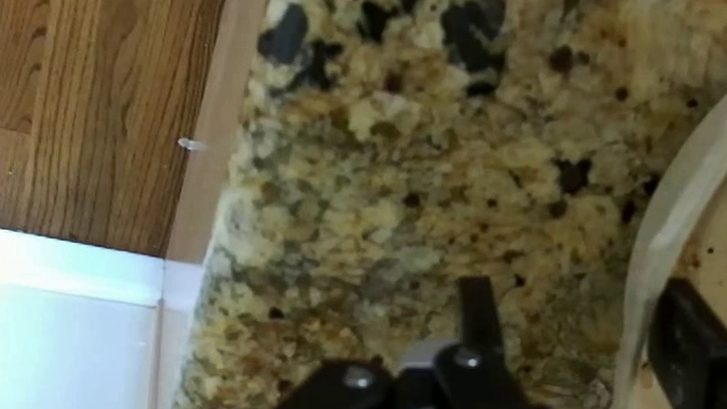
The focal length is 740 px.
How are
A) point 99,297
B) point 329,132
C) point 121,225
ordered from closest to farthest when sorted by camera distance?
point 329,132, point 99,297, point 121,225

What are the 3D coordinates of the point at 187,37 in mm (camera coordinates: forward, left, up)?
(1146, 255, 243)

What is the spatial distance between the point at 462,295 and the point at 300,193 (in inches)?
2.21

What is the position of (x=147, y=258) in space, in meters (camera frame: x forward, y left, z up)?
(1.238, 0.346, -0.090)

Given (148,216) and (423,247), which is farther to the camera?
(148,216)

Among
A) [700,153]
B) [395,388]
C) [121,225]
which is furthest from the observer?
[121,225]

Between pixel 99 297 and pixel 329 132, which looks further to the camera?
pixel 99 297

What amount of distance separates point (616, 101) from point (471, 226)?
0.172 ft

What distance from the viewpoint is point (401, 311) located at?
206 millimetres

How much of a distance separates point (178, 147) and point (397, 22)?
3.454 feet

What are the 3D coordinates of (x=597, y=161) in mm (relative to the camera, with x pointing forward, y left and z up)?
(204, -66, 12)

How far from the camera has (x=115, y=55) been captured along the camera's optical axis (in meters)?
1.139

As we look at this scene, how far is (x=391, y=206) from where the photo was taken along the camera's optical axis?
19.5cm

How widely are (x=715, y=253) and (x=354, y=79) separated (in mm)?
126

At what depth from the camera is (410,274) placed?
0.664 ft

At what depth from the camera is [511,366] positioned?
0.220 m

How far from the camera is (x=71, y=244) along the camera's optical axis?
120.9 centimetres

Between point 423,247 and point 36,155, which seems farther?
point 36,155

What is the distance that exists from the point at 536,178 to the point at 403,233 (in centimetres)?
4.0

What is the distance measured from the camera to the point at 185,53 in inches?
45.38

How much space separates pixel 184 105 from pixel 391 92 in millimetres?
1032

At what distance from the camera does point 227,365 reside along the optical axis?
0.200 meters

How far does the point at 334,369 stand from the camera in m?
0.119
